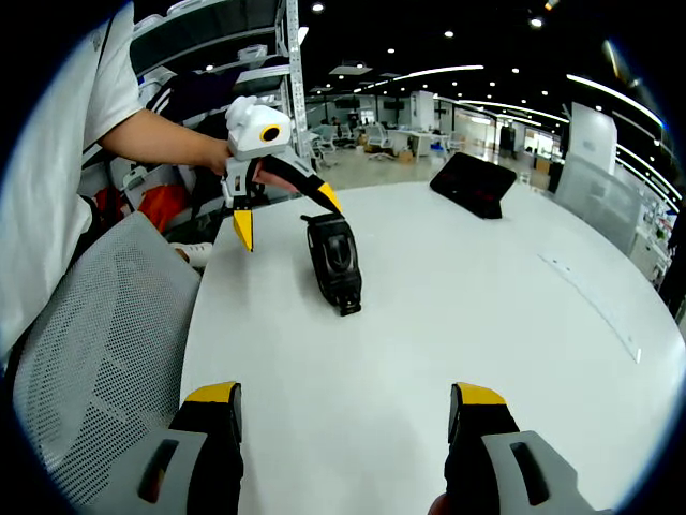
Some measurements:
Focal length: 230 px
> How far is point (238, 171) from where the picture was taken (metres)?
approx. 0.250 m
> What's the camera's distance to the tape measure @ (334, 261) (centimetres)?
approx. 22.6 cm
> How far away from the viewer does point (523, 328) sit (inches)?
approx. 7.9 in
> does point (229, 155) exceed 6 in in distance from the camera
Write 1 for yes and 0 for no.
1
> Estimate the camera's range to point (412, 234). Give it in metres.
approx. 0.374 m
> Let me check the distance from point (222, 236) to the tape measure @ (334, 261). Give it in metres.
approx. 0.329 m
